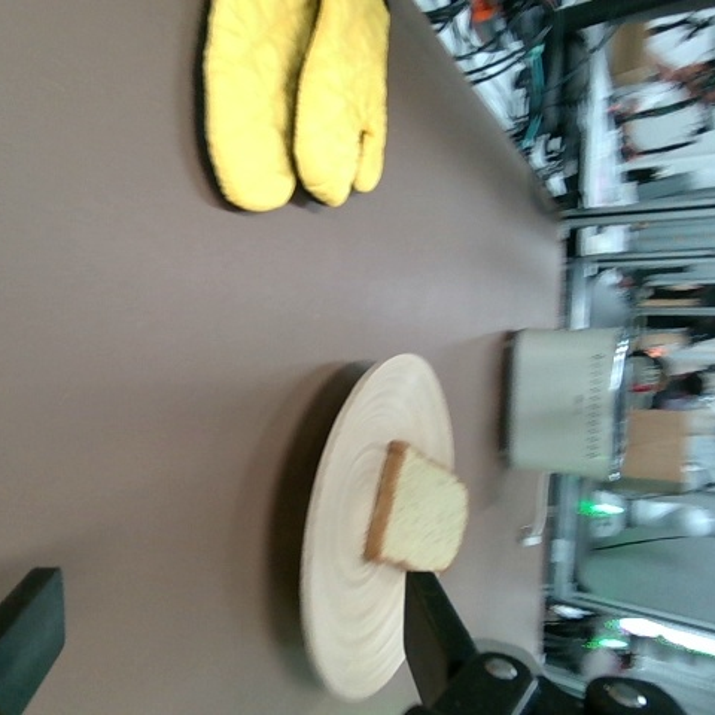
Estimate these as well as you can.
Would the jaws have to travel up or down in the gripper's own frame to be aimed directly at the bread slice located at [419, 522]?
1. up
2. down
2.
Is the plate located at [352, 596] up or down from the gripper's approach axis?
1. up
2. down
2.
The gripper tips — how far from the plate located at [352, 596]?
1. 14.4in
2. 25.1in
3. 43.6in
1.
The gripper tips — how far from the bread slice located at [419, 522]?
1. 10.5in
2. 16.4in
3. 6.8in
2.
